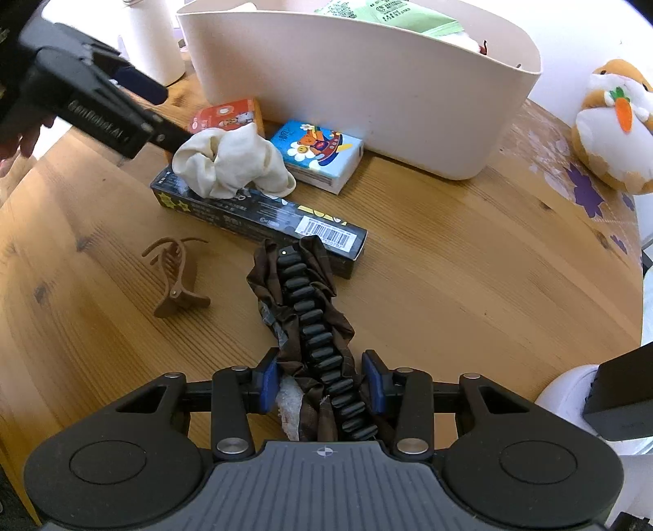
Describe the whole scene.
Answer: A black gripper reaches over a round wooden table, holding something wrapped in dark brown fabric. Around it are a hair clip, a white scrunchie, a few small boxes and a large off-white bin with a green packet in it. A plush animal holding a carrot sits at the upper right, and another black device held by a hand comes in from the upper left.
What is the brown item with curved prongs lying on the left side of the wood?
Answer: A hair claw clip.
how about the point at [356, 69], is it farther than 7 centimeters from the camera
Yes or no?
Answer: yes
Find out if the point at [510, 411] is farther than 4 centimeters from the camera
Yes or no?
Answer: yes
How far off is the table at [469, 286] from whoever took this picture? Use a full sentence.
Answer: The range from the camera to the table at [469, 286] is 19.2 centimeters.
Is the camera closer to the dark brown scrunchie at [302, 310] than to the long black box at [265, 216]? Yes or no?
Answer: yes
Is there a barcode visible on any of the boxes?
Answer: Yes, on the long dark box.
